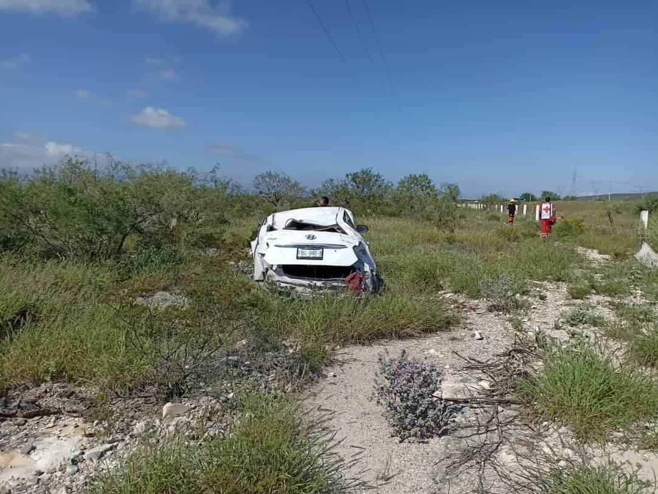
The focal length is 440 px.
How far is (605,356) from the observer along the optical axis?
3.91 m

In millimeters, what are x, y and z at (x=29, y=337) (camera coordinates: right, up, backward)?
(-2675, -811, -3900)

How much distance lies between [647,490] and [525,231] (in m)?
14.8

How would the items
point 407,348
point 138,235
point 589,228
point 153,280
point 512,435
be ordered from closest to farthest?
point 512,435
point 407,348
point 153,280
point 138,235
point 589,228

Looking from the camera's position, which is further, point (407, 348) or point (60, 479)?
point (407, 348)

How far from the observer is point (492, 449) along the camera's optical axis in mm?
2836

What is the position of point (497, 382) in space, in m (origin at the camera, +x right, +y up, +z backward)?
(1.41, -1.13, -3.66)

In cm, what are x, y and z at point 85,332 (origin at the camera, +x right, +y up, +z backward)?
(-223, -78, -399)

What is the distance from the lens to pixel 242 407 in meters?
3.09

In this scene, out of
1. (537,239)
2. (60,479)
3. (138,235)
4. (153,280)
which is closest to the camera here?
(60,479)

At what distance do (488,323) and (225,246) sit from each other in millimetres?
6068

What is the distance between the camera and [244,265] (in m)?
8.15

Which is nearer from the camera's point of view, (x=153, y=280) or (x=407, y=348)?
(x=407, y=348)

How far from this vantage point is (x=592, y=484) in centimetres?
221

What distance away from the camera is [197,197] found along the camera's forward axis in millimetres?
15904

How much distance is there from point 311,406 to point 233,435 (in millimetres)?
897

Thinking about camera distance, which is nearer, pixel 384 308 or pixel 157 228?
pixel 384 308

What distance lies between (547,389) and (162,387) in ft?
9.52

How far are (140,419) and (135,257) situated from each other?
16.4 feet

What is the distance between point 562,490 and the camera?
227 cm

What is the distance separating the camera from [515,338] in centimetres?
462

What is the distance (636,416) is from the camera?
2.91 metres

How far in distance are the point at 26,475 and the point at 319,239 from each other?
384cm
